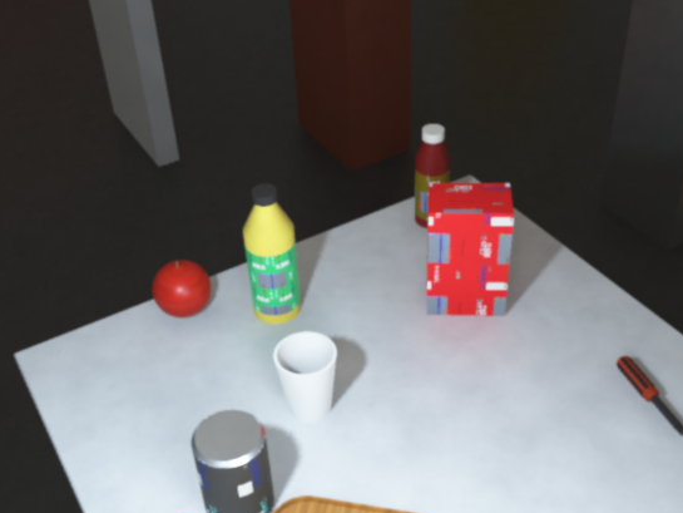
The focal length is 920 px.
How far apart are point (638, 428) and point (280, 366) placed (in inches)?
15.97

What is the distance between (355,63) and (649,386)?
1.764 metres

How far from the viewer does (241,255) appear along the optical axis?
256.5 centimetres

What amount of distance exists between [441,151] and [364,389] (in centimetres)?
36.5

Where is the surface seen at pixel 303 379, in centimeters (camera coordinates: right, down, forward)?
(-4.1, 13.4, 100.4)

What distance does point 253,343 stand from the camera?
1169mm

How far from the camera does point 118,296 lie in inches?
96.39

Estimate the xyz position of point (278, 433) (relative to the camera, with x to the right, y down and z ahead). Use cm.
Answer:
(-7.2, 20.2, 105.2)

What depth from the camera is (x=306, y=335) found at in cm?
105.4

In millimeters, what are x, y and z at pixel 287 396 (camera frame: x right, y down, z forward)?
(-61, 159, 1046)

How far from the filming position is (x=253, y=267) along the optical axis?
1145mm

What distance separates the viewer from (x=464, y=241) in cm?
111.8

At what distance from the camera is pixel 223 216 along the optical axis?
106.80 inches

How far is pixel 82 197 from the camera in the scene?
111.08 inches

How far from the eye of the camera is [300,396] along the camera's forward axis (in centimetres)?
102.9
